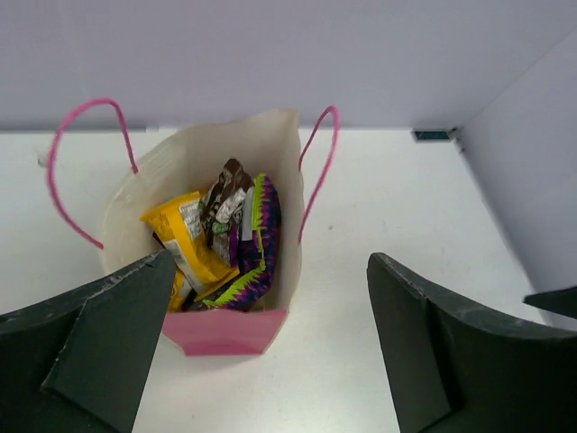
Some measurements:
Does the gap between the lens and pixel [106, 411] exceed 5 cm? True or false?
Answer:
true
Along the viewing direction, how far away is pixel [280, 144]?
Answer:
39.3 cm
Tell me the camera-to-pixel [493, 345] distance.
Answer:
6.0 cm
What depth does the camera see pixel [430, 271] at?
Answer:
65.0 cm
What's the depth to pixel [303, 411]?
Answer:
48.9 cm
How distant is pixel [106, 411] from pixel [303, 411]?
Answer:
45.5 cm
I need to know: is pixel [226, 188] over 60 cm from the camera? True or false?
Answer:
false
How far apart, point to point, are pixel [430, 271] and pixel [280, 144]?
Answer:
41.7 cm
